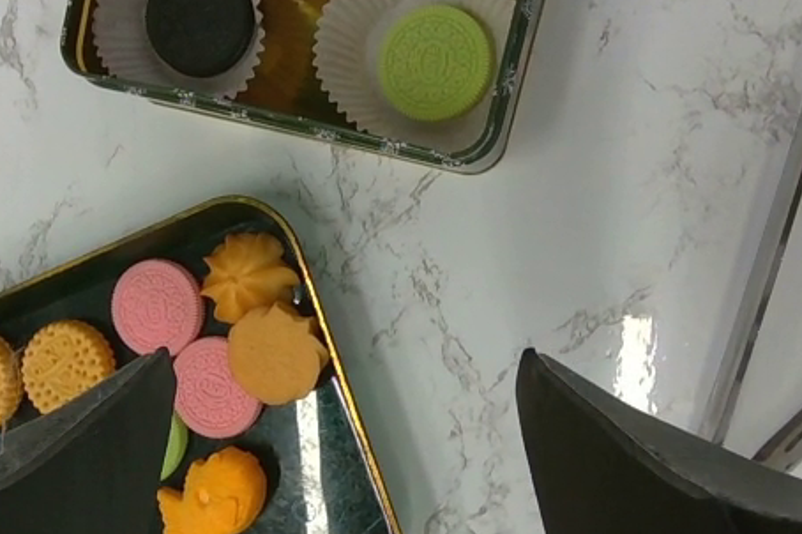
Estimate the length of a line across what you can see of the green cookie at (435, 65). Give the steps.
Actual size ≈ 4.3 cm
Edges: (435, 6), (435, 121)
Apparent size = 121 − 6 = 115 px
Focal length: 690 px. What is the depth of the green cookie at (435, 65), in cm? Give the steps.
Depth = focal length × actual size ÷ apparent size = 690 × 4.3 ÷ 115 = 25.8 cm
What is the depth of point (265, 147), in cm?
30.0
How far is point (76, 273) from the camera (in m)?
0.311
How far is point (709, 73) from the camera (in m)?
0.250
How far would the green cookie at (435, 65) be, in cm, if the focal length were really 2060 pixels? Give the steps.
Depth = focal length × actual size ÷ apparent size = 2060 × 4.3 ÷ 115 = 77.0 cm
